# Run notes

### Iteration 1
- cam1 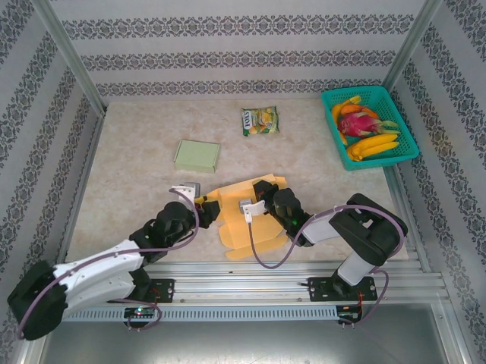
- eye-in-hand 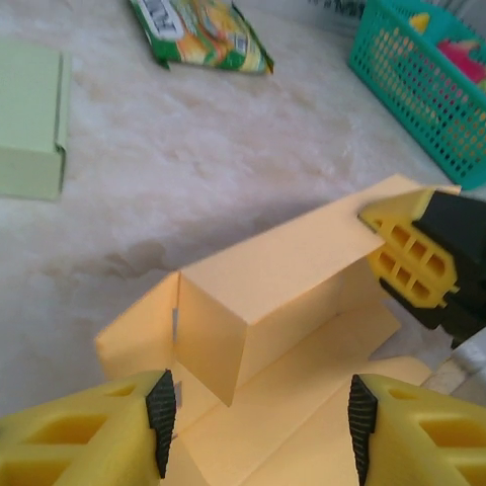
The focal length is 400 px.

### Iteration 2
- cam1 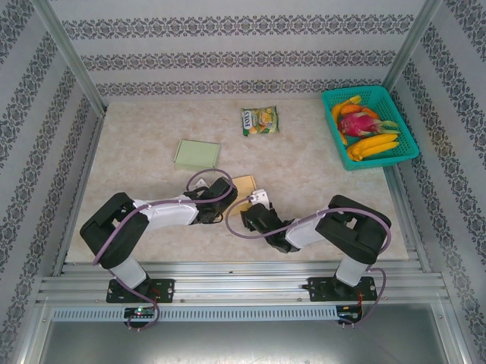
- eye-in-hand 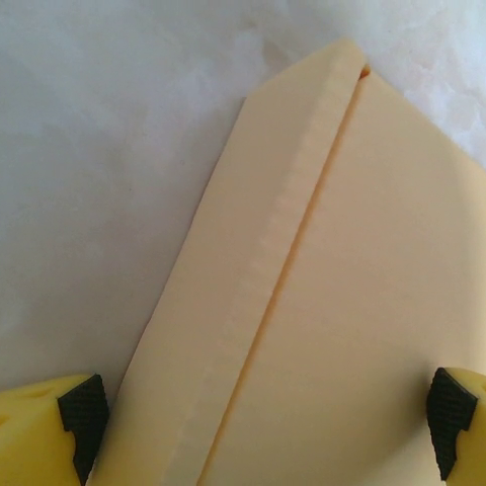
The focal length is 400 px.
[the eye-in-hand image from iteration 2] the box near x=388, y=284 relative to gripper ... 1 in right, 1 in up and 0 in forward.
